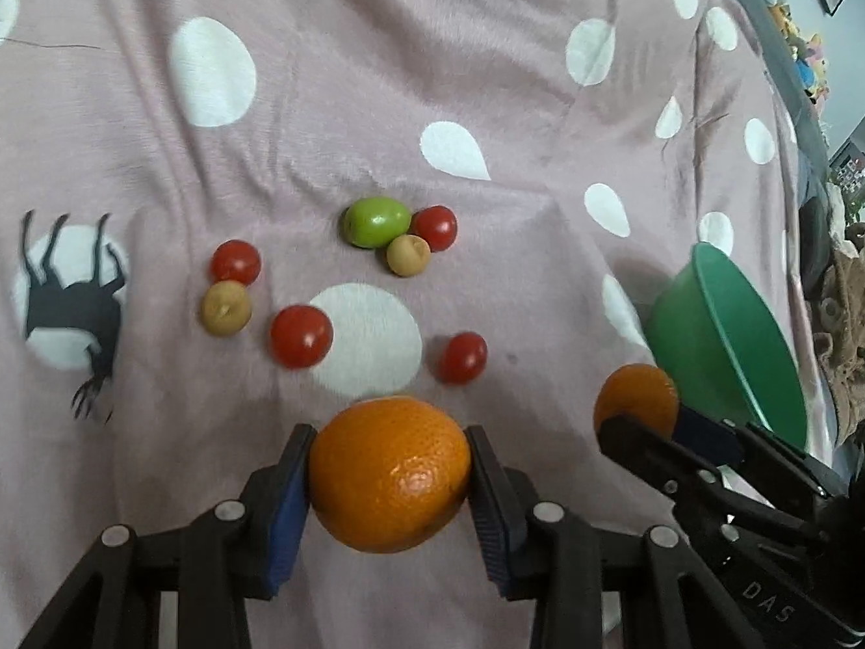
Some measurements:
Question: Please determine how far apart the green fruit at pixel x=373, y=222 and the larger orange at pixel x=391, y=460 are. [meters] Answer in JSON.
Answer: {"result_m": 0.168}

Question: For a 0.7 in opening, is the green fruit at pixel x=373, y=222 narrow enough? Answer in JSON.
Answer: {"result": false}

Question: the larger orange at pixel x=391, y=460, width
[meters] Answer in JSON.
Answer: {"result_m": 0.041}

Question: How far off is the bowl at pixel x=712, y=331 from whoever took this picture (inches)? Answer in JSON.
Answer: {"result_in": 7.3}

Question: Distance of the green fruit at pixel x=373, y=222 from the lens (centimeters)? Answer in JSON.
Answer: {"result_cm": 23.0}

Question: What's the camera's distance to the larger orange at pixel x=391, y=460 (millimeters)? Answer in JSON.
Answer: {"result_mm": 92}

